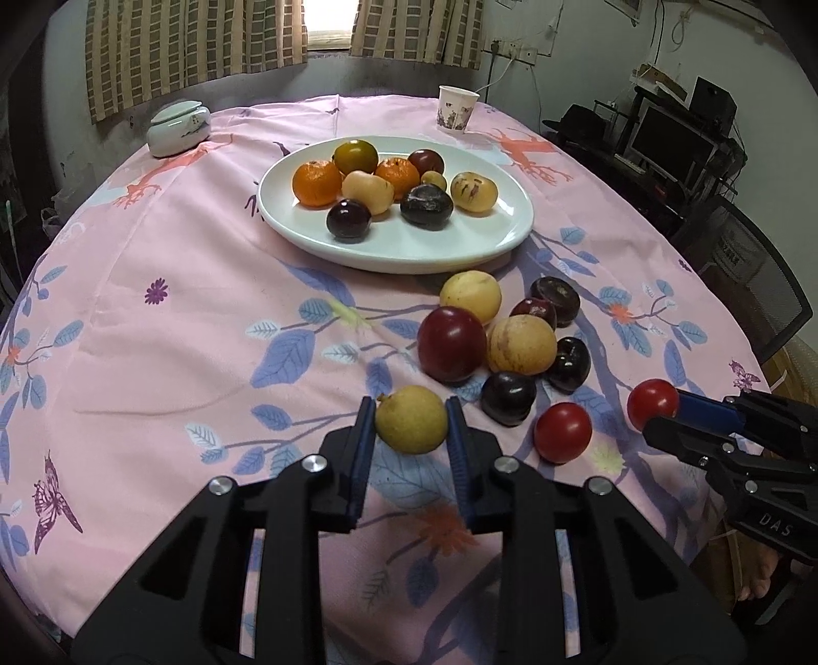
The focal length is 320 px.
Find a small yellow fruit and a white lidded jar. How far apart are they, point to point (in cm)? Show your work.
Small yellow fruit: at (411, 419), depth: about 10.6 cm
White lidded jar: at (178, 128), depth: about 36.1 cm
Offset in the image plane: about 56.2 cm
Depth offset = 36.1 - 10.6 = 25.5 cm
Distance = sqrt(offset in the image plane^2 + depth offset^2) = sqrt(56.2^2 + 25.5^2) = 61.7 cm
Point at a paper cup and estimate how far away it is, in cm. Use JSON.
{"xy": [455, 109], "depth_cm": 44.7}
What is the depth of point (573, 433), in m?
0.134
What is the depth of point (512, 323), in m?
0.167
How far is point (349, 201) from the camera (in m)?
0.230
